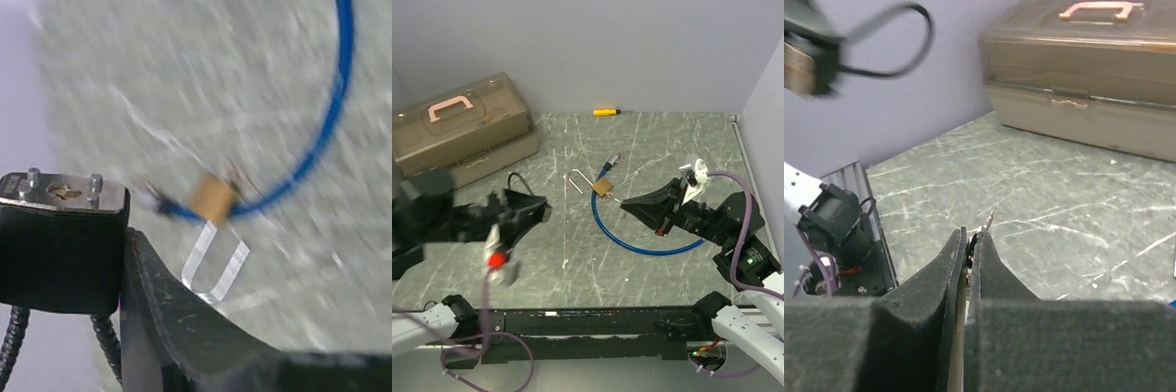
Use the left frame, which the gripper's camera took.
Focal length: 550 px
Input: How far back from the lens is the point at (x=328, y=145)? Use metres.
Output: Approx. 0.541 metres
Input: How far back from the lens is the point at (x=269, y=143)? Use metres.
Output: Approx. 0.591 metres
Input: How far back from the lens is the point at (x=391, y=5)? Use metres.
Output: Approx. 0.498 metres
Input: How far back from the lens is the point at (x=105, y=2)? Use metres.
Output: Approx. 0.815 metres
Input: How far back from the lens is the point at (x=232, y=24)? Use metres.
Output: Approx. 0.629 metres
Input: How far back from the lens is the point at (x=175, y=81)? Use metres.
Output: Approx. 0.695 metres
